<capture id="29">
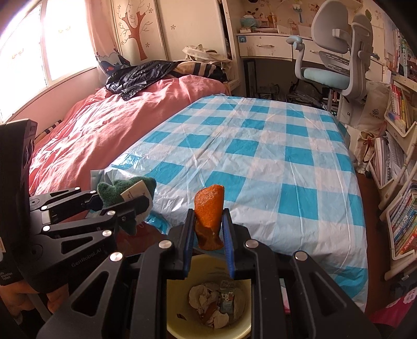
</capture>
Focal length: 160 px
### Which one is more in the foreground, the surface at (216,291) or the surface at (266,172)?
Should be the surface at (266,172).

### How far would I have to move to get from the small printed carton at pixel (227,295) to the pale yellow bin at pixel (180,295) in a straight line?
I get 130 millimetres.

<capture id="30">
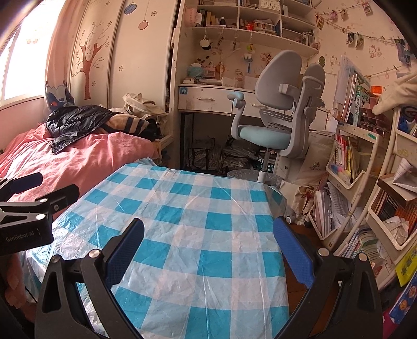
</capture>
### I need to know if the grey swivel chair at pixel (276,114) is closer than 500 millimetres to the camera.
nope

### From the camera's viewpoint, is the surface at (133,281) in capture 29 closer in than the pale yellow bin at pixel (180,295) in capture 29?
yep

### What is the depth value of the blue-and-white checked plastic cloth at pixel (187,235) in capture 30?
Somewhere near 297 millimetres.

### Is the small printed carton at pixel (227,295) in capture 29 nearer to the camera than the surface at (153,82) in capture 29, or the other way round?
That's the small printed carton at pixel (227,295) in capture 29.

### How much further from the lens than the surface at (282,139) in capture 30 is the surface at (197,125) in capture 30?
Approximately 1025 millimetres.

